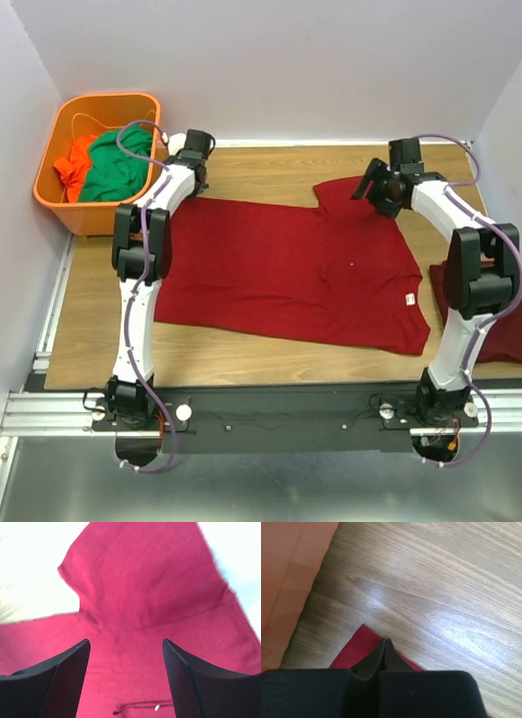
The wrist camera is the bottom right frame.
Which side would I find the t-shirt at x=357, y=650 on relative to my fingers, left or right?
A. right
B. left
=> B. left
